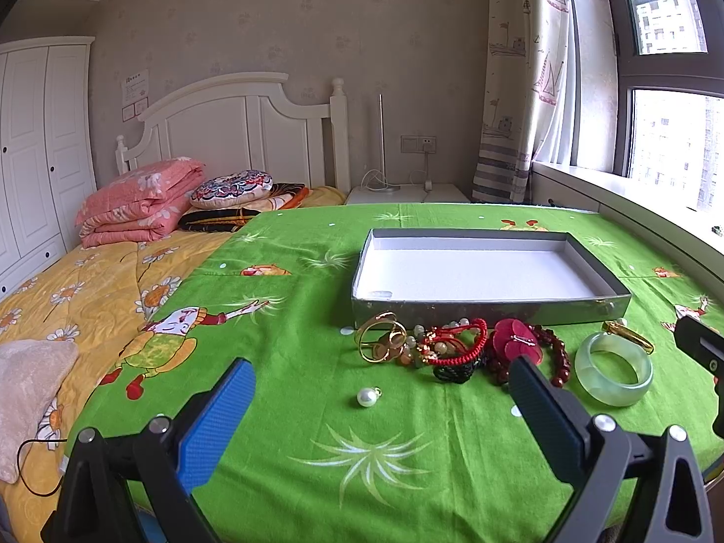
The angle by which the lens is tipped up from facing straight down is 62 degrees.
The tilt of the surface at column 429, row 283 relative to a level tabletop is 2 degrees.
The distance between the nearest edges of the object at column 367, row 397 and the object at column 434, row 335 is 4 cm.
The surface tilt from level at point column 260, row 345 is 0 degrees.
